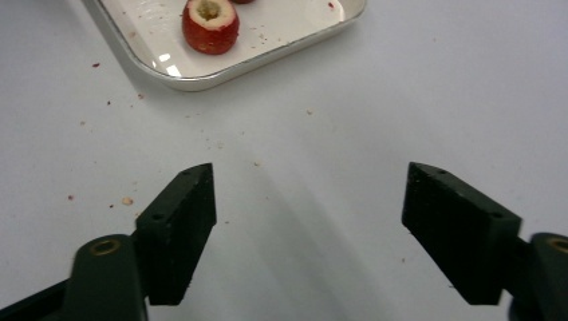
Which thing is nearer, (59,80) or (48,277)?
(48,277)

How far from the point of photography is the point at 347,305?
130mm

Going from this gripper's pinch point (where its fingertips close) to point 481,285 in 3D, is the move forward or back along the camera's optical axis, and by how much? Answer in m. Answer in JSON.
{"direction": "back", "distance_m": 0.046}

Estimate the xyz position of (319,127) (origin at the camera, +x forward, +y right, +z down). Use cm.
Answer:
(16.3, 2.1, -1.9)

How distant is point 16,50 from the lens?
145 mm

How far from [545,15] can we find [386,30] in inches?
6.49

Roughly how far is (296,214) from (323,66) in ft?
0.313

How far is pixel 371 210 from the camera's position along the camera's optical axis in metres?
0.150

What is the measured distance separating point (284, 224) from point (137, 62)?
103 millimetres

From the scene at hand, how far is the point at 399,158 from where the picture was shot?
0.165 metres

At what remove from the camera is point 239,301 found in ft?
0.400

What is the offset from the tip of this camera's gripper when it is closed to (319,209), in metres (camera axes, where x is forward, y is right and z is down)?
(0.032, 0.009, 0.016)

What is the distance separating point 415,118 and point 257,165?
0.341ft

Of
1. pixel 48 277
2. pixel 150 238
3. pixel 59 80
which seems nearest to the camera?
pixel 150 238

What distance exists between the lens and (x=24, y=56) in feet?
0.474

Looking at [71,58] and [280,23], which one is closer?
[71,58]

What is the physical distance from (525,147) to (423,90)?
0.249 feet

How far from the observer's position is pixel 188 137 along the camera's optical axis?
146mm

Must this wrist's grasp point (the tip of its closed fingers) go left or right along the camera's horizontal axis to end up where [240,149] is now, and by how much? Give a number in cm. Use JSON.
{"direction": "left", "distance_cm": 3.1}

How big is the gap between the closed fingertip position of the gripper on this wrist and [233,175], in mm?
45

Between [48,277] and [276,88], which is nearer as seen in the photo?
[48,277]

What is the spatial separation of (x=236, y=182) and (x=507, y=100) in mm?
196

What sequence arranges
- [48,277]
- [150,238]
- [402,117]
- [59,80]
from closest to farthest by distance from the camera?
[150,238]
[48,277]
[59,80]
[402,117]

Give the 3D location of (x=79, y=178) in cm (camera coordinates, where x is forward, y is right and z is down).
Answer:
(12.8, -9.0, 0.8)

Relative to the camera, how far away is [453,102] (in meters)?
0.191

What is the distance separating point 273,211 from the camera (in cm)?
14.0

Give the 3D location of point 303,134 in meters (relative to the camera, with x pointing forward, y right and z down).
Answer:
(0.159, 0.011, -0.015)
